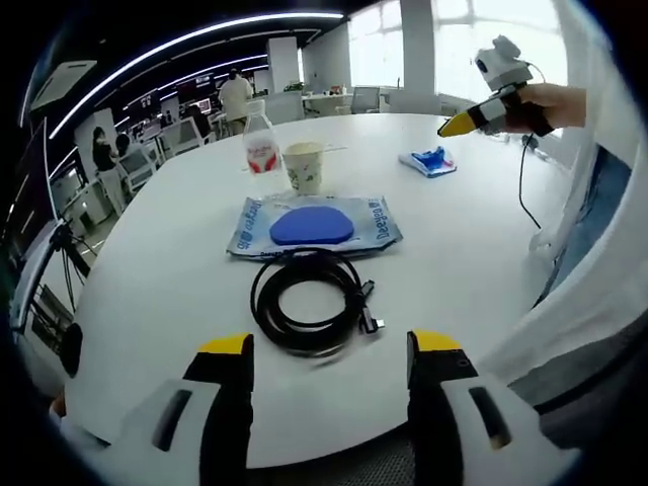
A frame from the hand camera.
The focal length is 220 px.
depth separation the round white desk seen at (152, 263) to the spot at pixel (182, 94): 179.5 cm.
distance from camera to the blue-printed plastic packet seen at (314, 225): 28.2 cm.
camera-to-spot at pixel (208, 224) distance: 32.9 cm.
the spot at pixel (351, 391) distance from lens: 14.0 cm.
